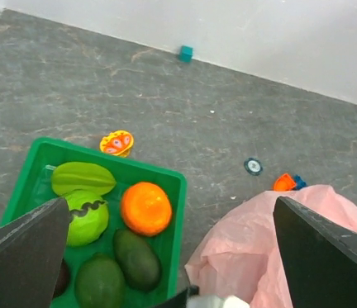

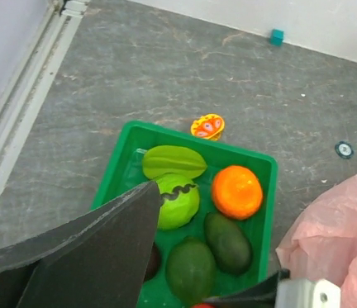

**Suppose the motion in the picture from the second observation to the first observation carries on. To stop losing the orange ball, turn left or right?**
Left

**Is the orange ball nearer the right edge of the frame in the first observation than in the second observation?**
No

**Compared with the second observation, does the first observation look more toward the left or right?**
Right

